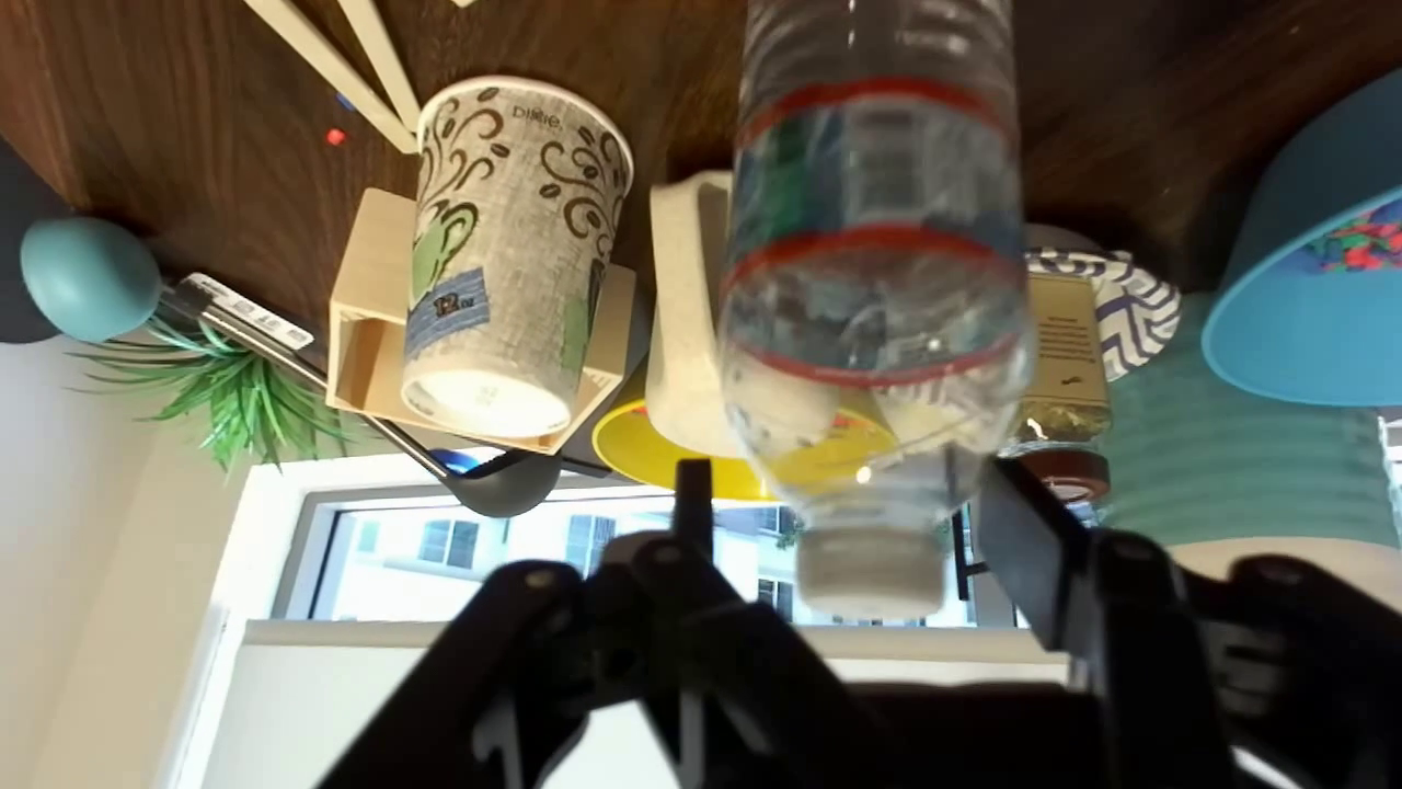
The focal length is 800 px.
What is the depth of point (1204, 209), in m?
0.35
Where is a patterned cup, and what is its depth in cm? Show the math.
Position in the image: (523, 149)
Endpoints: (507, 436), (530, 80)
Apparent size = sqrt((530 - 507)**2 + (436 - 80)**2) = 357 px
Real size ~ 13.3 cm
Depth = focal length * real size / apparent size = 800 * 13.3 / 357 = 29.8 cm
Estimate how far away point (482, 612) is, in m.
0.11
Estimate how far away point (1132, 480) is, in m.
0.38
